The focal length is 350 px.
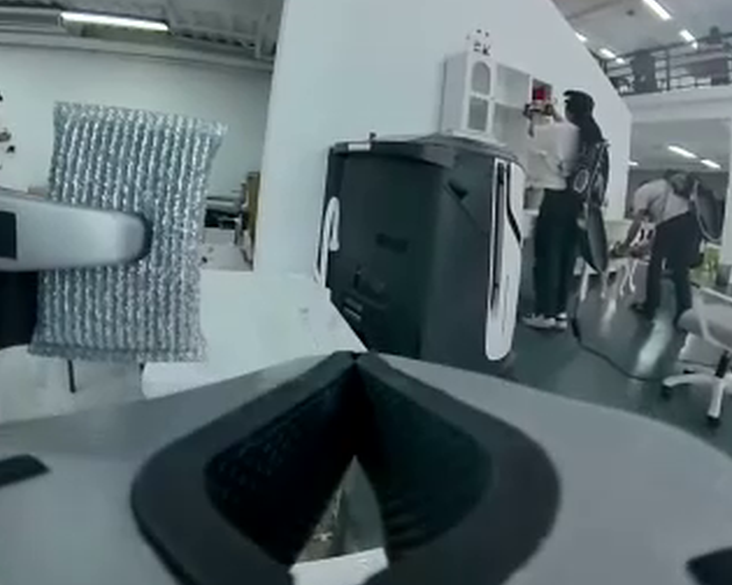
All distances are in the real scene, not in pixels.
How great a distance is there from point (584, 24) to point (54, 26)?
324.22 inches

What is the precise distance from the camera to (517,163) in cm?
121.7

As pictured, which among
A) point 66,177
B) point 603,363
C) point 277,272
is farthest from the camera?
point 603,363

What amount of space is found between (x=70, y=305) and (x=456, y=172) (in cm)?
105.3

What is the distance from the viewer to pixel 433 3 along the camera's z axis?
199.1 centimetres

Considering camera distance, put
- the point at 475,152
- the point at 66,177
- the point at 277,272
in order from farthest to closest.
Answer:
the point at 277,272 → the point at 475,152 → the point at 66,177

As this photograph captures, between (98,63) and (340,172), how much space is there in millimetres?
4465

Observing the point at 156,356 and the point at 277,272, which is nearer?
the point at 156,356

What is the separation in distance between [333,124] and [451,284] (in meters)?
0.81

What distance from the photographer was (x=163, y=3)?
7.791ft

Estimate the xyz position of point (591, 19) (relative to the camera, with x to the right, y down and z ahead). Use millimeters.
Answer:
(4052, -4368, 4136)

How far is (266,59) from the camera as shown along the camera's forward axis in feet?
12.64

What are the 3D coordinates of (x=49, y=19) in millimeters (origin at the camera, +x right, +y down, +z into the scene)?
(-3848, -2862, 2357)

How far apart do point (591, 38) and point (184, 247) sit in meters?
7.17

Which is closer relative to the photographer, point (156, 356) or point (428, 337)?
point (156, 356)

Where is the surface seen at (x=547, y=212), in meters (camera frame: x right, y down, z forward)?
(1.359, -0.533, 2.399)

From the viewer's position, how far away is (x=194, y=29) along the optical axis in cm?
293.7

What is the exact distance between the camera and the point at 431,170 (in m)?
1.01

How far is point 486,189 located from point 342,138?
0.64 m

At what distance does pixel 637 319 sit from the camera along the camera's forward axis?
8.462ft

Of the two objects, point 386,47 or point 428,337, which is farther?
point 386,47

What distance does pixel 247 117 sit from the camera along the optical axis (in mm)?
4086

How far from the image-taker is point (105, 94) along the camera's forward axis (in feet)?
10.88
